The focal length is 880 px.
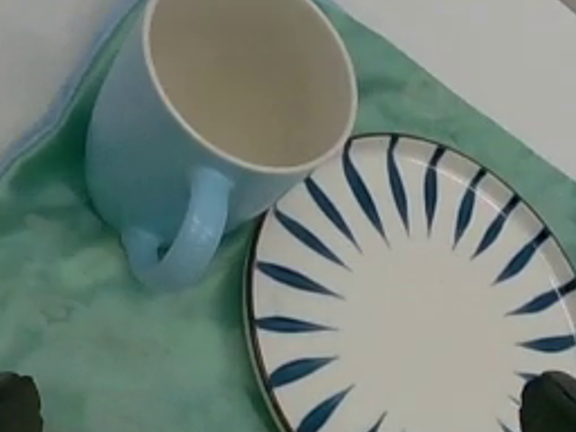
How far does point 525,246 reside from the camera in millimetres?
462

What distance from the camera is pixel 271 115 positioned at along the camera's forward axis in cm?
34.9

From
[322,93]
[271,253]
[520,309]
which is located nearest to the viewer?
[322,93]

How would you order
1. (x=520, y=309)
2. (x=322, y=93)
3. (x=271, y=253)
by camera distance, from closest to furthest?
1. (x=322, y=93)
2. (x=271, y=253)
3. (x=520, y=309)

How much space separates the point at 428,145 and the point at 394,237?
0.183 ft

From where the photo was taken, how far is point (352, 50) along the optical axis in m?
0.459

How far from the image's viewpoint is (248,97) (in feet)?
1.158

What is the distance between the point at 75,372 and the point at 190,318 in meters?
0.053

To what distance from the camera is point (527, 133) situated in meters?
0.518

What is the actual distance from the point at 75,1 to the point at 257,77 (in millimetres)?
111

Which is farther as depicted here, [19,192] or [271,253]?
[271,253]

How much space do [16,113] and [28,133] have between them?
0.011 m

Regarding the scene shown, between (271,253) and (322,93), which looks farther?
(271,253)

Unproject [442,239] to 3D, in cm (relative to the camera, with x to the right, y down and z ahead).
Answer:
(7.7, 1.2, 44.0)

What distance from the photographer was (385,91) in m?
0.458

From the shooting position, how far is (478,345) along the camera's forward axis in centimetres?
42.3

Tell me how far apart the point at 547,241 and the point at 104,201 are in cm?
24.1

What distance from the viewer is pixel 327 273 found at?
15.58 inches

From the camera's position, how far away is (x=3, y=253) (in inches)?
12.81

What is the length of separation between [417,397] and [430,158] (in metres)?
0.127

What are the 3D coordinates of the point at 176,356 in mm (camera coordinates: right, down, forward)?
(-44, 56, 345)

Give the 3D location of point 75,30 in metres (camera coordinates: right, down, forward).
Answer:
(-0.093, -0.081, 0.399)
